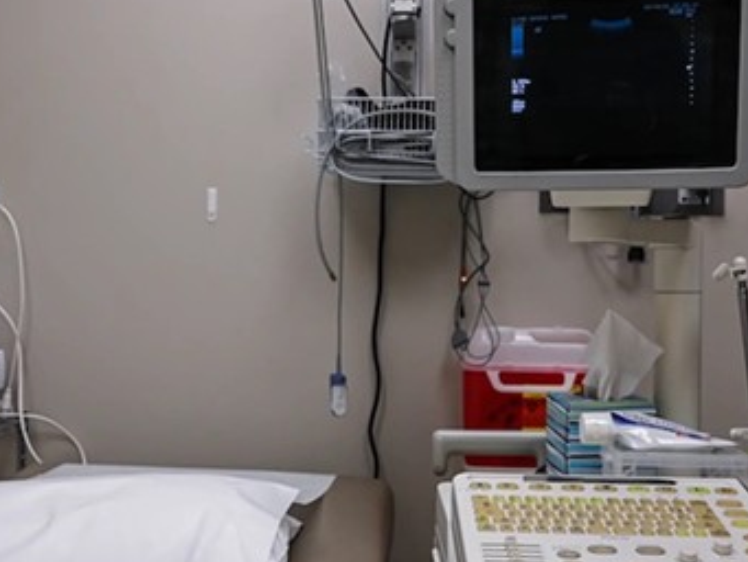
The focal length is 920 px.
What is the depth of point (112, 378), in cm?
170.6
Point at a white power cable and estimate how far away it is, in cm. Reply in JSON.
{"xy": [14, 330], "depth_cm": 171.2}
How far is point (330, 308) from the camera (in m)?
1.67
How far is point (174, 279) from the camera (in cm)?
168.9
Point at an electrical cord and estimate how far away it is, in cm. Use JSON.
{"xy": [378, 341], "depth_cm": 166.1}
